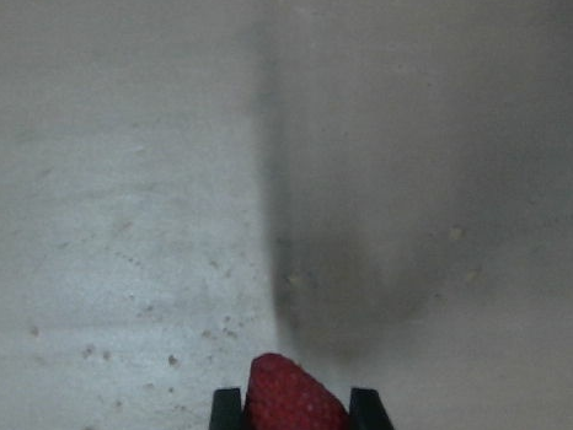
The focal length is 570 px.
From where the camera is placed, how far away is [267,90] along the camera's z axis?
167mm

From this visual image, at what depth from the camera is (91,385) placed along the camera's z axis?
0.620 feet

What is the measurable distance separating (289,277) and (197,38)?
77 millimetres

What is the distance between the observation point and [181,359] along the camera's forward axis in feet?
0.609

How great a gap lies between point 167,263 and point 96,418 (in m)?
0.062

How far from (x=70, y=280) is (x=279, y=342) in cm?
7.0

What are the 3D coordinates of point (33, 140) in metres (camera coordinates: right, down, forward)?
(-0.078, -0.023, 0.173)

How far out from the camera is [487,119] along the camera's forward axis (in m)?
0.167

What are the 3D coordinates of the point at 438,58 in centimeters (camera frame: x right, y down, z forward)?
(4.3, -4.4, 16.4)

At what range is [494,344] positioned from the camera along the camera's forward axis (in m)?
0.181

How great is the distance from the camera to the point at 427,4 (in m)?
0.161

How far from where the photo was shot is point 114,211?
177 millimetres

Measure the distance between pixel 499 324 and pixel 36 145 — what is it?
153mm

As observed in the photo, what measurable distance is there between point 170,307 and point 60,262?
0.126ft

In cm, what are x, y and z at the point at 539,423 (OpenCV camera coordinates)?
(8.0, 6.6, 18.5)

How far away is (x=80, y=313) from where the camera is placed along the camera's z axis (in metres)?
0.184

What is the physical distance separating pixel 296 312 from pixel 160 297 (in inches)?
1.73

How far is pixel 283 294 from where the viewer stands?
0.180 meters
